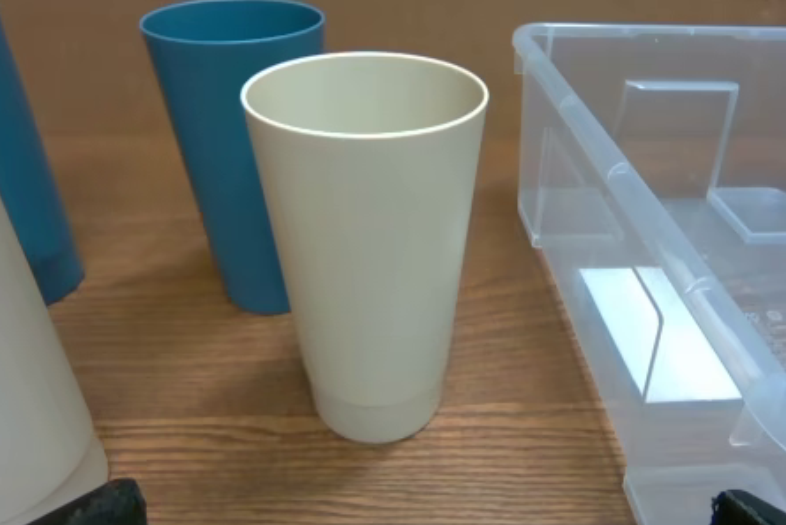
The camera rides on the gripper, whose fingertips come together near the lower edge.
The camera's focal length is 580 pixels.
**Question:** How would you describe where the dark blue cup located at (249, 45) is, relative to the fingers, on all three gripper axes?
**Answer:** 8.1 cm left, then 6.5 cm up, then 21.0 cm forward

